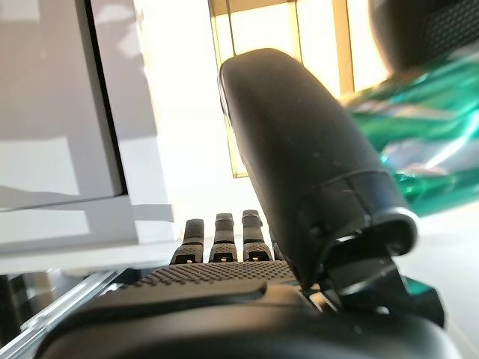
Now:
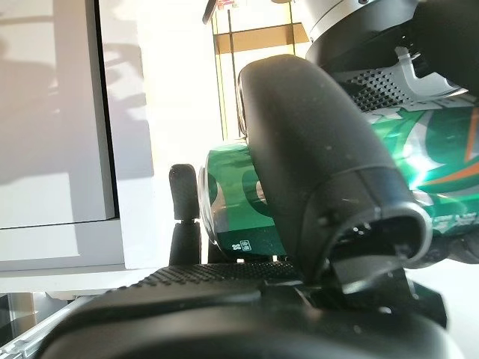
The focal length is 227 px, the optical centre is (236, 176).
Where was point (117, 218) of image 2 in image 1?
[125, 194]
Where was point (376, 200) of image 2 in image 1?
on the gripper
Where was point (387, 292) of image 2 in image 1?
on the gripper
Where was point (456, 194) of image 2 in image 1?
out of view
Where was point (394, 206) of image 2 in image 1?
on the gripper
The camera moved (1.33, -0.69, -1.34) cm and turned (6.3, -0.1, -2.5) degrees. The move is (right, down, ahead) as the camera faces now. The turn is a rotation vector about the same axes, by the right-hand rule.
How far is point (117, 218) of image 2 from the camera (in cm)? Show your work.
Match in image 1: (125, 194)
Lens distortion: small
Corrected for the turn = (125, 194) rotated by (-6.3, 0.1, 2.5) degrees = (123, 214)
Shift in x = 123 - 117 = 6 px, too small to triangulate
Depth ~ 25.7 cm
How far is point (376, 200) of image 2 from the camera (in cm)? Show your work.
Match in image 1: it moves with the camera, so can't triangulate
Depth ~ 4.1 cm
